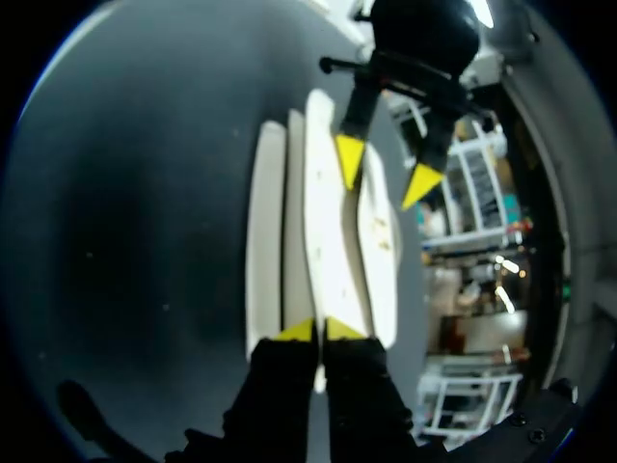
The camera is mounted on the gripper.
I want to know how far the surface at x=316, y=402 is from the camera. Round it.
Answer:
Depth: 15 cm.
Quick one: depth of the surface at x=386, y=315? Round it.
Answer:
It's roughly 16 cm from the lens.
Which is the far one, the surface at x=459, y=163 or the surface at x=433, y=288?
Answer:
The surface at x=433, y=288 is further.
In three-dimensional space, how far apart are the surface at x=316, y=402 and the surface at x=459, y=163? Round it.
Answer:
Roughly 321 cm.
